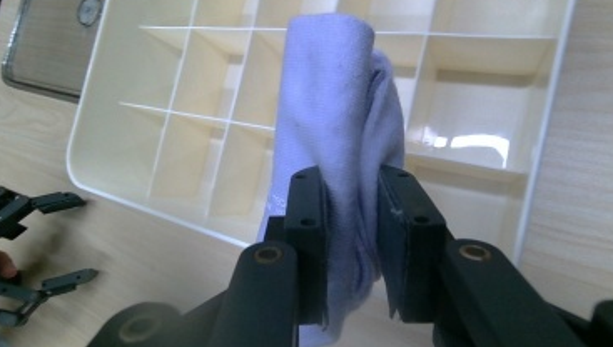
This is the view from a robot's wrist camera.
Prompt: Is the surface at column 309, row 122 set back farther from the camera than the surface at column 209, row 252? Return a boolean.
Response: false

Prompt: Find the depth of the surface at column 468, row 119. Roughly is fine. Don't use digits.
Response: twenty-two centimetres

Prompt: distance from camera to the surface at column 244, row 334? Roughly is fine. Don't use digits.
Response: five centimetres

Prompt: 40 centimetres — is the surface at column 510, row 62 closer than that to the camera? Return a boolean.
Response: true

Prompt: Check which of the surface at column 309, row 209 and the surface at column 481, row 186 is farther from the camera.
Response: the surface at column 481, row 186

